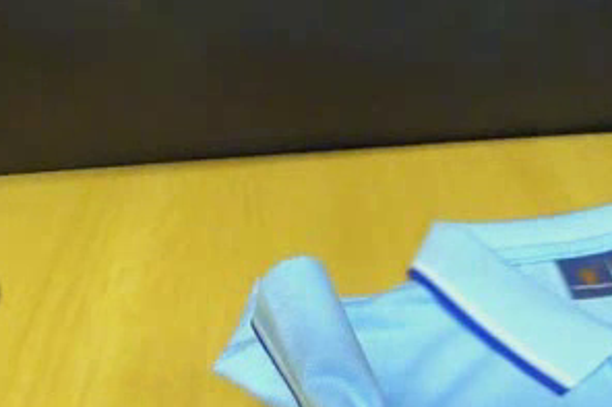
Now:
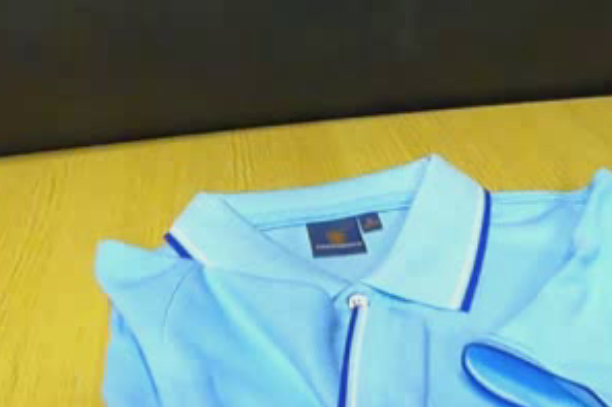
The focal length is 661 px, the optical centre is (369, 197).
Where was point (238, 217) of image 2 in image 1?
[488, 252]
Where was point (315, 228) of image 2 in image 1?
[565, 265]
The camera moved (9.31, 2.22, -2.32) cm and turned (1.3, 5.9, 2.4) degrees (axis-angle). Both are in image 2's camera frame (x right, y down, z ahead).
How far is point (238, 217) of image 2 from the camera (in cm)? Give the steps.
Same point in image 1: (488, 252)
Lens distortion: too large to triangulate
Estimated depth ≈ 33.8 cm
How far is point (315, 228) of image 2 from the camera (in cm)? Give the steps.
Same point in image 1: (565, 265)
Lens distortion: too large to triangulate
Estimated depth ≈ 33.8 cm
